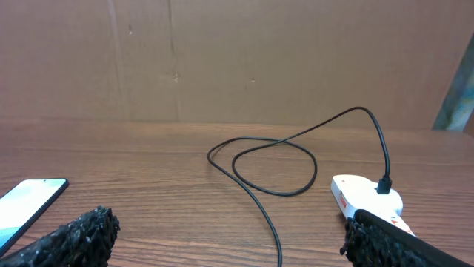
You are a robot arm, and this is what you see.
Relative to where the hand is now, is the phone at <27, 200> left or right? left
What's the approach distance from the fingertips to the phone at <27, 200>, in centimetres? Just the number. 20.4
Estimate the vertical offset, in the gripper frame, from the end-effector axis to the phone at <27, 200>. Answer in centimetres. 16.6 down
